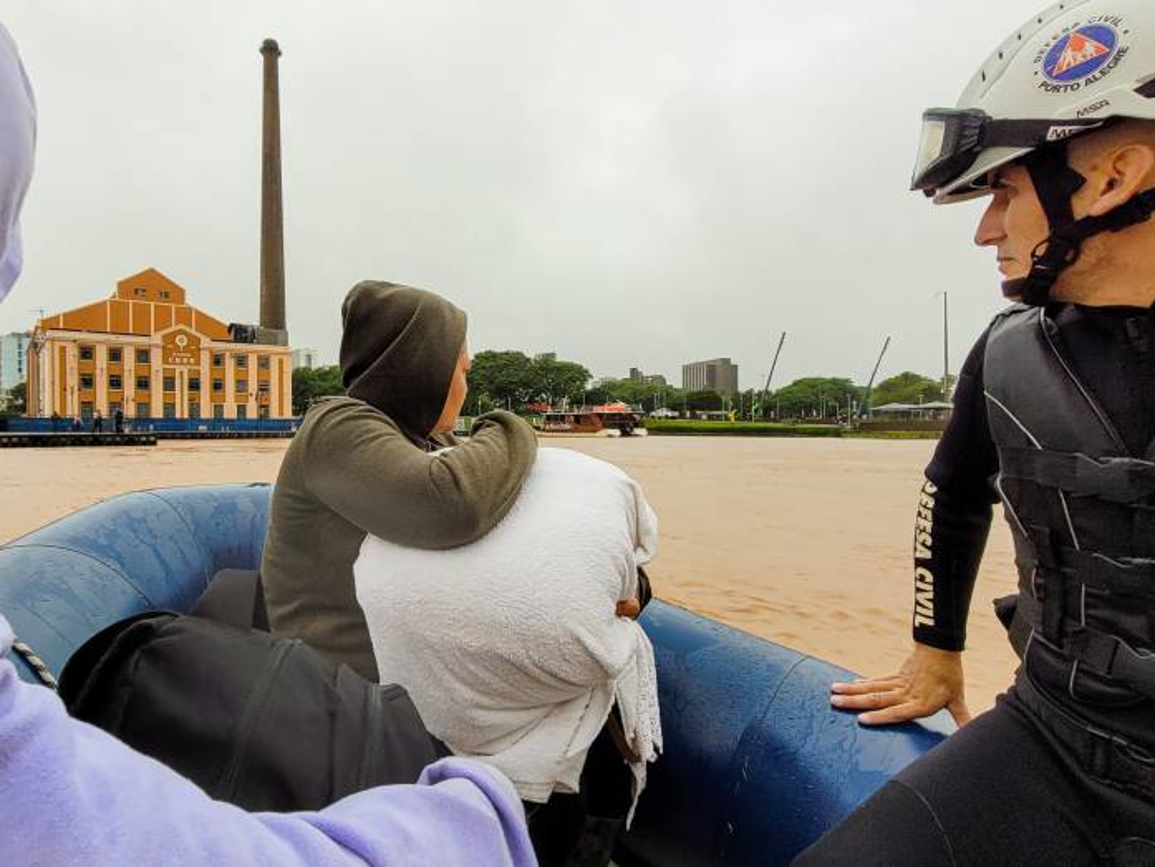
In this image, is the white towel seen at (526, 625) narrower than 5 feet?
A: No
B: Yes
B: Yes
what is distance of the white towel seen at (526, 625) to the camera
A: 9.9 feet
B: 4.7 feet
B: 4.7 feet
